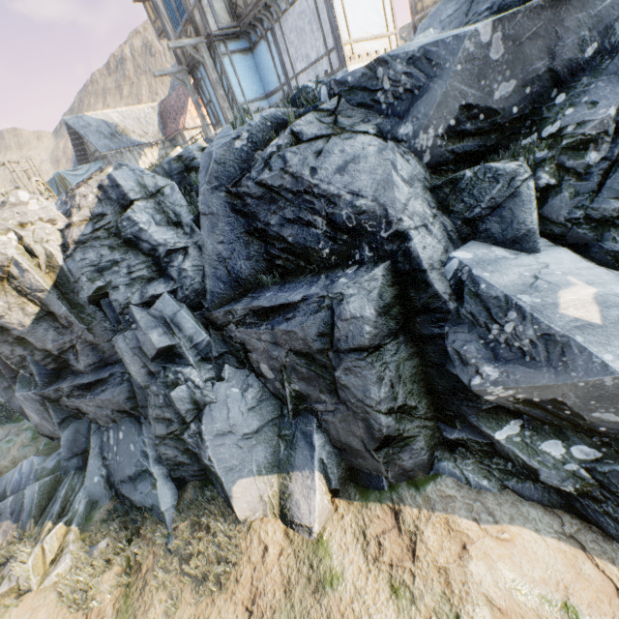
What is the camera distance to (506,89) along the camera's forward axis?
223 inches

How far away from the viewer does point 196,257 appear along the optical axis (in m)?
7.76

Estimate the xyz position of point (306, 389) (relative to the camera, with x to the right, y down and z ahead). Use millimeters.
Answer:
(-74, 1754, 6805)

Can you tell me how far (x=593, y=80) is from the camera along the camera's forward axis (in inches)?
215

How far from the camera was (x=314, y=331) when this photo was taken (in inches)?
236

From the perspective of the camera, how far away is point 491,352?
5449 mm

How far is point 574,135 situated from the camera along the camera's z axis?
5.54m

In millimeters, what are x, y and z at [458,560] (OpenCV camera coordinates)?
(2701, 4536, 5594)

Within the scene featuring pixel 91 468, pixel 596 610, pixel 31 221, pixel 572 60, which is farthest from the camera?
pixel 91 468

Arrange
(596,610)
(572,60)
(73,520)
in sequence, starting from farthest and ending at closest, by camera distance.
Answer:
(73,520) → (572,60) → (596,610)

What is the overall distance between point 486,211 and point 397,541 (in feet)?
21.5

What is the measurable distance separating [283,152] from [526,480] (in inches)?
327

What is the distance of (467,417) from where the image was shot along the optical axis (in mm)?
6488

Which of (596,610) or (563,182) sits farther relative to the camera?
(563,182)

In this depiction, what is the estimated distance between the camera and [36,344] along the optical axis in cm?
829

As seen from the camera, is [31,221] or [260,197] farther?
[31,221]

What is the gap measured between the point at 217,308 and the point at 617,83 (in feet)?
28.5

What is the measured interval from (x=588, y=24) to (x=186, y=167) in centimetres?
895

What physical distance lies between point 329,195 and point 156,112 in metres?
28.0

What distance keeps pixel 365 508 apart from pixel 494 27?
9196mm

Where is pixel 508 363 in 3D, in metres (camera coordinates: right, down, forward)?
(3.39, 0.92, 5.28)

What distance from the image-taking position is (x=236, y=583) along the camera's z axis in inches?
241

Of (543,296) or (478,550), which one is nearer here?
(543,296)
